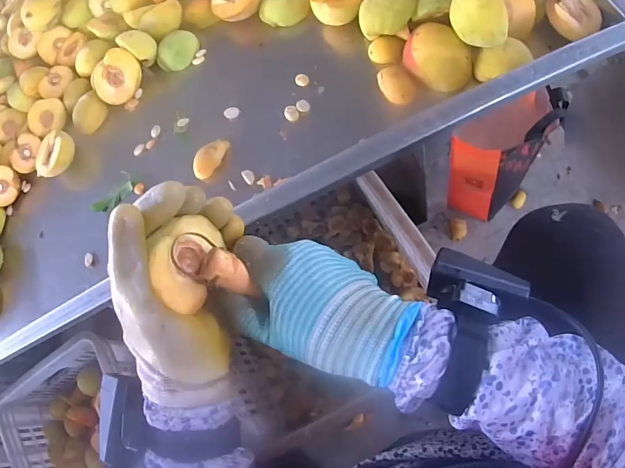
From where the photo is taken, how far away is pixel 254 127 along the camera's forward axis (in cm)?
42.8

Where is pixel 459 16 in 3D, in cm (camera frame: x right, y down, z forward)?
(13.5, -19.6, 33.4)

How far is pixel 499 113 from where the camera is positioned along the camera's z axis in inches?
25.65

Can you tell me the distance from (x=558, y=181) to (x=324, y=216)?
0.464 meters

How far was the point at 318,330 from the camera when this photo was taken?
259 millimetres

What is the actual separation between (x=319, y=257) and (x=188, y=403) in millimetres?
130

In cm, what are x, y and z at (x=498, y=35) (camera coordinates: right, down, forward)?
(16.7, -17.5, 32.6)

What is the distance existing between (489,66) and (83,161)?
1.652 feet

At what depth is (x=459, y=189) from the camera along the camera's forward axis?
653 millimetres

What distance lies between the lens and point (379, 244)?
2.426 feet

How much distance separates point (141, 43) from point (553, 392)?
54.1cm

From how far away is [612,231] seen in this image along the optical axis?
0.892 feet

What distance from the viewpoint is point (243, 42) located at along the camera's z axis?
1.551ft

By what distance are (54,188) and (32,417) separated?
52.9cm

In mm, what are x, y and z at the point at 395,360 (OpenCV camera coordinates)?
(50, 74, 242)

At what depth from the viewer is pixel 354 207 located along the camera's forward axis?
2.584 feet

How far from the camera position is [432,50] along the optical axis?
1.190 ft
